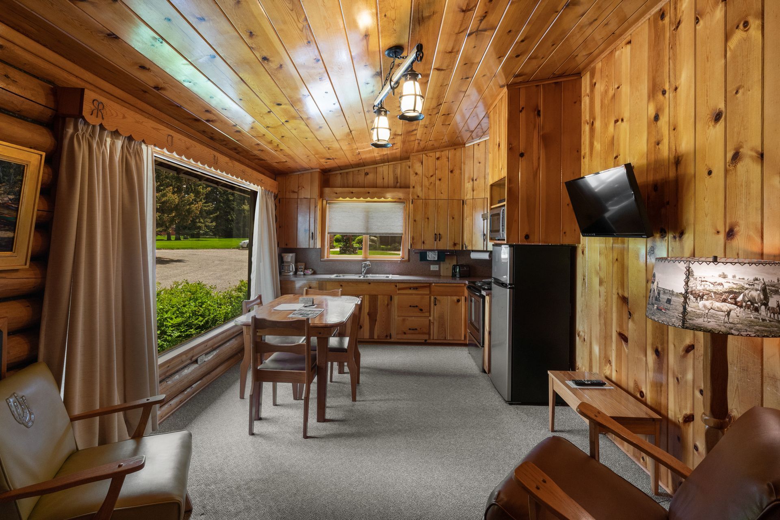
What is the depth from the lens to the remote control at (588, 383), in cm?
243.8
